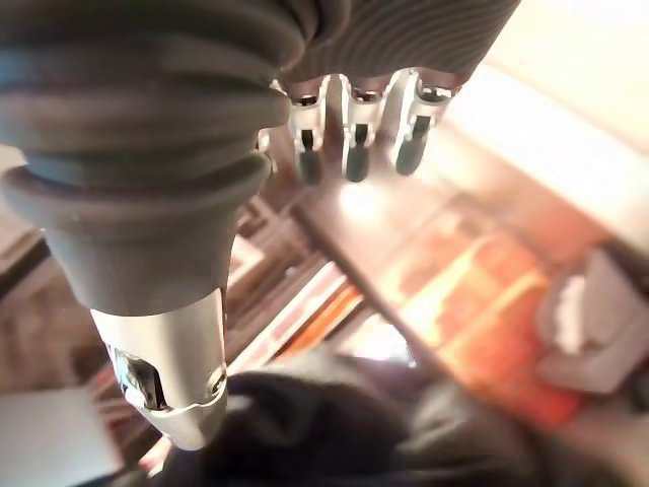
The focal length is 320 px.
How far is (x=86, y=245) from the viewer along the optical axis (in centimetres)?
6.1

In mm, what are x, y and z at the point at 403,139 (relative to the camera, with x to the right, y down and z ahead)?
(49, -63, 170)

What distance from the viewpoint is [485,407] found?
0.151m

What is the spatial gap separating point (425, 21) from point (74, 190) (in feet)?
0.267

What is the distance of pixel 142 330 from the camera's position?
0.250 ft

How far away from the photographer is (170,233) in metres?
0.063

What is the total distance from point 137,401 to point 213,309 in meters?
0.034

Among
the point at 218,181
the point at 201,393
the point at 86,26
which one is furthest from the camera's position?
the point at 201,393

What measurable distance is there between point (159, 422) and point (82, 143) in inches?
3.08

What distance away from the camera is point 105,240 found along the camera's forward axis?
0.198ft

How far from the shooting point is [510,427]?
14.2 cm

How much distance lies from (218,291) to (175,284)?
0.012 m

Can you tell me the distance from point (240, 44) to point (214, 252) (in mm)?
40

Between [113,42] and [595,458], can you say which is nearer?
[113,42]

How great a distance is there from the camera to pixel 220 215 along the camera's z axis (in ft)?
0.215

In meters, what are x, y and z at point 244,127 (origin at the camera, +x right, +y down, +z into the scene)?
(-0.012, -0.024, 0.059)

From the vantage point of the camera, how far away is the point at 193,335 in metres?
0.081

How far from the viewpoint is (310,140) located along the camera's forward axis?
0.166 meters

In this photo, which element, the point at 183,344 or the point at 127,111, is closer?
the point at 127,111

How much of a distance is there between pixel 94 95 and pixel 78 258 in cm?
3.5

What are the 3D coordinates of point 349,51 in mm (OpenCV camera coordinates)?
(10, -53, 82)

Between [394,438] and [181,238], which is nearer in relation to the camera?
[181,238]

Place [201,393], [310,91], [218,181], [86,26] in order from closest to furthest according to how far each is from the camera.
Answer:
[86,26] → [218,181] → [201,393] → [310,91]
